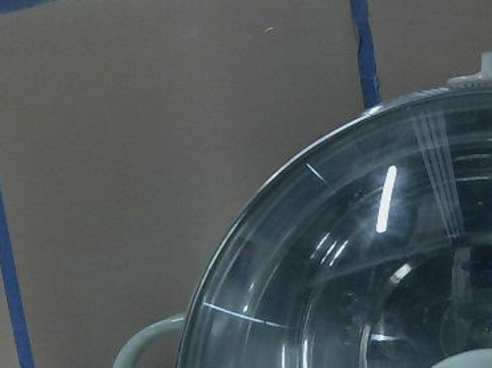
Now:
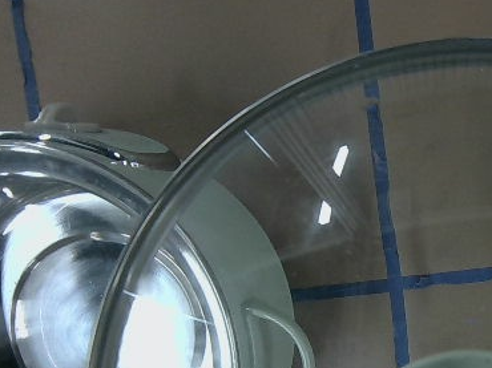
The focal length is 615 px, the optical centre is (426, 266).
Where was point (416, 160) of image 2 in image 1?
out of view
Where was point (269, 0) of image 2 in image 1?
out of view
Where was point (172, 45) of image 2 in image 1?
out of view
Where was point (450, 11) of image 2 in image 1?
out of view
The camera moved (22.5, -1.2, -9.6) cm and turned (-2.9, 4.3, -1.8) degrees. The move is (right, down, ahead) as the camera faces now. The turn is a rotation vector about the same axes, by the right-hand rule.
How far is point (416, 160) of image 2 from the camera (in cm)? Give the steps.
Same point in image 1: out of view, so can't triangulate
Estimated depth ≈ 42.3 cm
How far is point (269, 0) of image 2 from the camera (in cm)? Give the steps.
Same point in image 1: out of view, so can't triangulate
Estimated depth ≈ 42.2 cm
